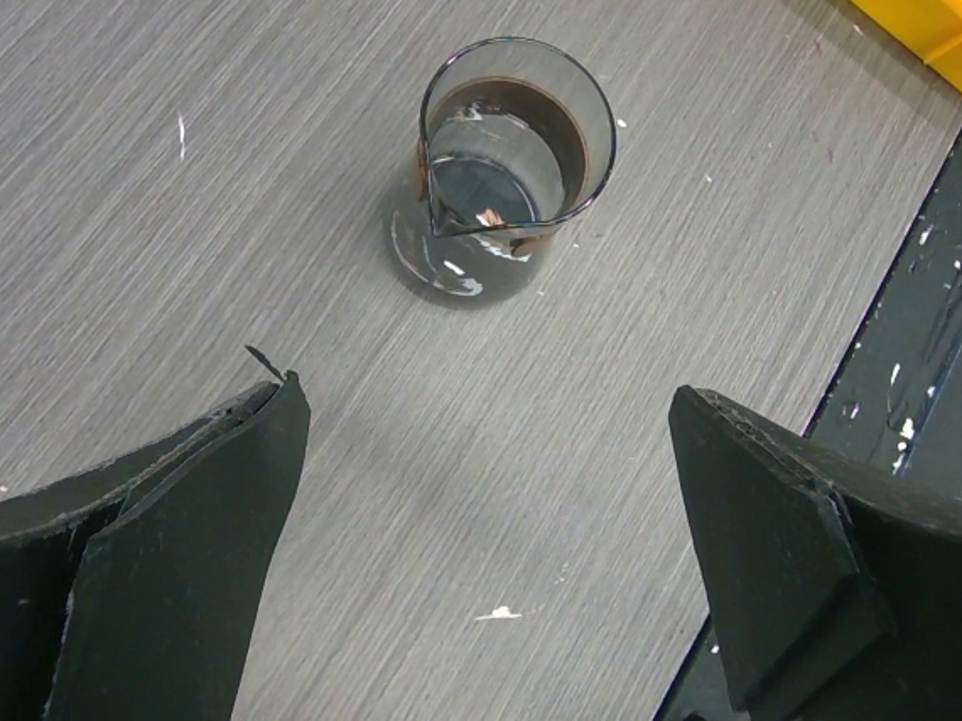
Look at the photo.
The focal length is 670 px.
(1) the dripper at (505, 164) less than 0.1 m from the end effector fingertips
(Y/N)
Solution: N
